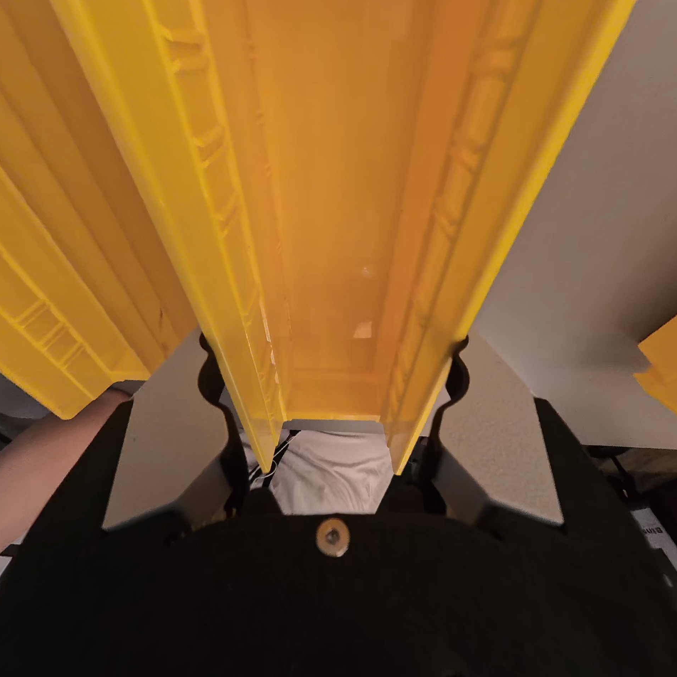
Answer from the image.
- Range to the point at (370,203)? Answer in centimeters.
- 17.5 centimeters
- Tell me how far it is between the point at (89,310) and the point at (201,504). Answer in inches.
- 10.9 inches
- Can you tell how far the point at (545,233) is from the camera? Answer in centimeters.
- 22.4 centimeters
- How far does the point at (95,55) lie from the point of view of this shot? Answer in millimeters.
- 55 millimeters
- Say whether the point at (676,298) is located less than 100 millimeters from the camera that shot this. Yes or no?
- no
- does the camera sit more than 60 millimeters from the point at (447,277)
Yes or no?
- yes
